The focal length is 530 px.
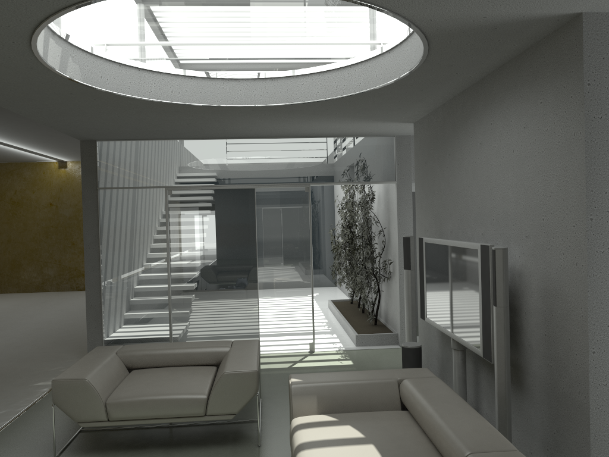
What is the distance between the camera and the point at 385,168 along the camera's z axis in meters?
6.70

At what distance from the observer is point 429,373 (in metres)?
3.64

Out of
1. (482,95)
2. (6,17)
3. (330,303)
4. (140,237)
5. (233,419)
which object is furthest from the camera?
(330,303)

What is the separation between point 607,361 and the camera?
9.10ft

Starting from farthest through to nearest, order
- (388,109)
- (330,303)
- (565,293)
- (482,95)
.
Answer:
(330,303)
(388,109)
(482,95)
(565,293)

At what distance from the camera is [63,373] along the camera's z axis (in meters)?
3.91

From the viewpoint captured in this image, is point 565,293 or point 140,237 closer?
point 565,293

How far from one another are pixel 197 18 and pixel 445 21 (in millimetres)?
1566

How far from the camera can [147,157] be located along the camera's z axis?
6.49 m

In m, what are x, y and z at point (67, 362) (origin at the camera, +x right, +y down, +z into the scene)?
(-2.89, 1.63, 6.43)

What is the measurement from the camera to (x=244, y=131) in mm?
6122

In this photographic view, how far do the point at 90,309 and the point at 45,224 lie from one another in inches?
314

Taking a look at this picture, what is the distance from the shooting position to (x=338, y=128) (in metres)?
6.06

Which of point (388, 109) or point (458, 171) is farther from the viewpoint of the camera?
point (388, 109)

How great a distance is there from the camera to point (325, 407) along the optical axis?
3.43 meters

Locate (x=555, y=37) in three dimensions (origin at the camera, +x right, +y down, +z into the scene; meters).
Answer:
(1.42, -1.09, 3.00)

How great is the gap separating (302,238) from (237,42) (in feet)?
10.3

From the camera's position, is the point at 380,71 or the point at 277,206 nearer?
the point at 380,71

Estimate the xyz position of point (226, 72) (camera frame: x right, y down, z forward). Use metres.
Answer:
(-0.69, -1.37, 4.64)

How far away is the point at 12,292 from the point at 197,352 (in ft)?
35.6

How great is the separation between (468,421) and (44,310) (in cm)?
975

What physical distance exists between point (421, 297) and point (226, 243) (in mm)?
2633

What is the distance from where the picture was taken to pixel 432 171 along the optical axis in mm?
5271
